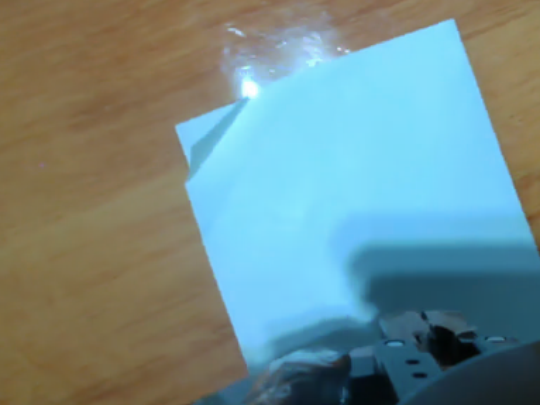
How far is the point at <176, 184> away from the point at <52, 83> in cm?
7.7 centimetres
distance camera the point at <176, 184>
Measure in cm.
31.8 centimetres
What's the depth of the point at <169, 23> in this frame in cm?
31.4 centimetres
please estimate depth for the point at <234, 209>
Measure in cm.
31.5 centimetres
